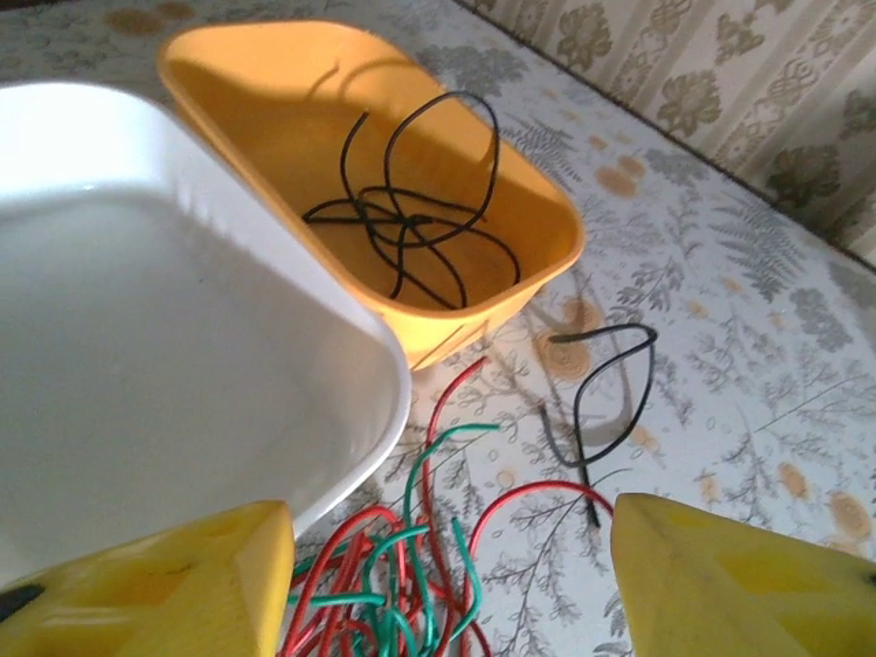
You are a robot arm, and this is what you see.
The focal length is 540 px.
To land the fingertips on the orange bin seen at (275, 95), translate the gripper 119 millimetres to the left, 58 millimetres up and 333 millimetres forward.
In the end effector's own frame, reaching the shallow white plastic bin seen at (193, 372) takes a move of 120 millimetres to the left, 56 millimetres down and 147 millimetres forward.
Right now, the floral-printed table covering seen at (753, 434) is 317 millimetres from the gripper tips.
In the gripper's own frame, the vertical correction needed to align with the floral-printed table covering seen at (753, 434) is 137 millimetres down.
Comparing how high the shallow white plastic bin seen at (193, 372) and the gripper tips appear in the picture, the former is higher.
